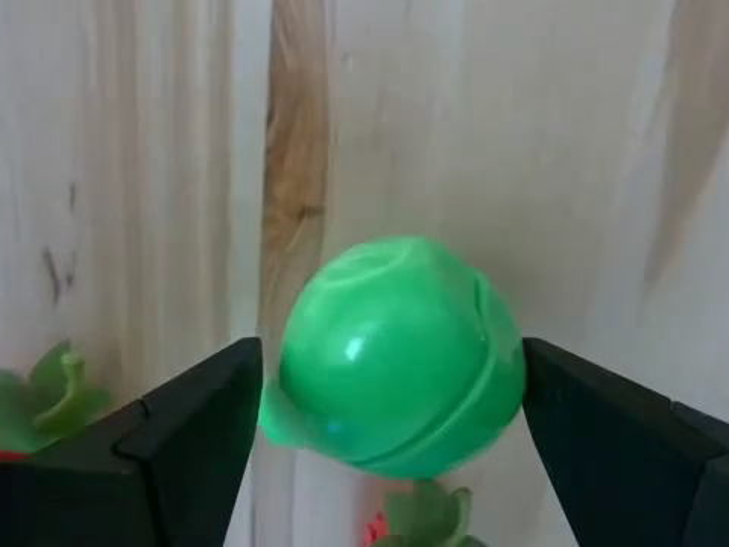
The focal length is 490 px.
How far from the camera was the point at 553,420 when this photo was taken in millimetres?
91

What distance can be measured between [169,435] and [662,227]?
129mm

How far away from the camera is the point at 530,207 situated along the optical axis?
0.13 m

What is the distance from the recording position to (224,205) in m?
0.12

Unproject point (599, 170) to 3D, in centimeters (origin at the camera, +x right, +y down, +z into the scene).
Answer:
(6.0, -2.6, 12.5)

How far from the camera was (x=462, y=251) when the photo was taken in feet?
0.42

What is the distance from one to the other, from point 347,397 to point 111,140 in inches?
3.15

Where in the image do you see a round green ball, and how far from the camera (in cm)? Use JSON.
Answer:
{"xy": [391, 357], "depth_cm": 8.8}

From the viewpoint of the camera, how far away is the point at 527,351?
103 millimetres

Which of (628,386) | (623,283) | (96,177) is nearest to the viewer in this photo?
(628,386)

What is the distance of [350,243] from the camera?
124 mm

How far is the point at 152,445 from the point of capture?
0.06 meters

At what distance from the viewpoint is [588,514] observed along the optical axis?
81mm

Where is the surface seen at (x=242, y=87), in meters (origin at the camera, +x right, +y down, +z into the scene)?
(-0.028, -0.043, 0.112)

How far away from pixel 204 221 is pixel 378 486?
9.1 centimetres

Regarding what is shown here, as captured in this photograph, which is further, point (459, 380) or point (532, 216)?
point (532, 216)

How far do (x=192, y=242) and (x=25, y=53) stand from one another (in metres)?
0.05

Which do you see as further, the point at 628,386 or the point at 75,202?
the point at 75,202
